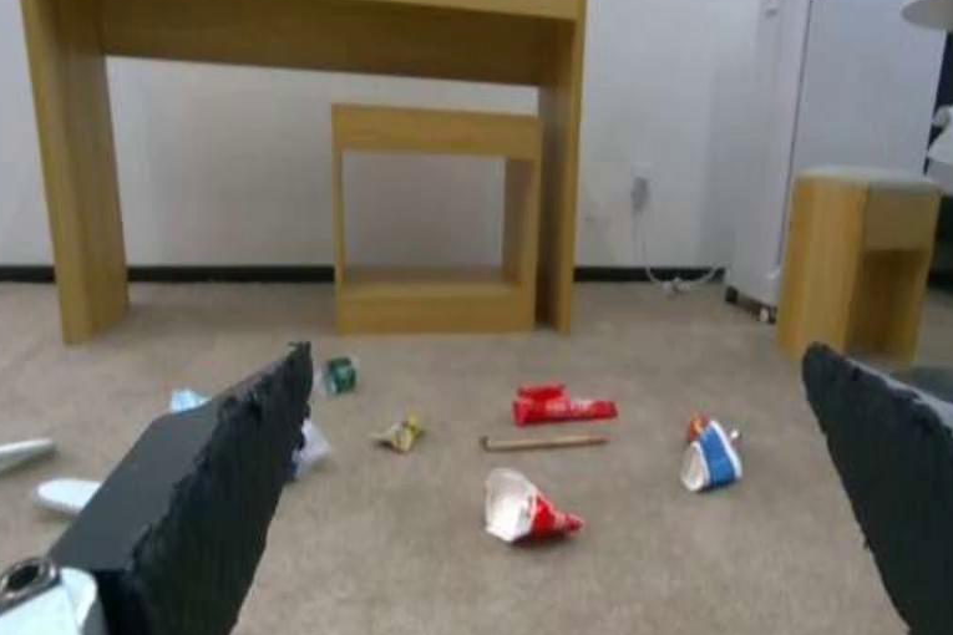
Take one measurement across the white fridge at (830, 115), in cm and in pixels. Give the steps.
Real size ≈ 60.5 cm
Edge pixels: (749, 105), (928, 129)
Size in pixels = √((928 − 749)² + (129 − 105)²) = 181 px
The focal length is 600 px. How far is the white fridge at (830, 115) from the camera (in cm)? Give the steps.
Depth = focal length × real size / size in pixels = 600 × 60.5 / 181 = 200.6 cm
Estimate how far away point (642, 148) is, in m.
2.459
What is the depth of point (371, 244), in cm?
227.4
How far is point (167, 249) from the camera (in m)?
2.116
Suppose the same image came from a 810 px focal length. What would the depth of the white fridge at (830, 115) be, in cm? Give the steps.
Depth = focal length × real size / size in pixels = 810 × 60.5 / 181 = 270.7 cm
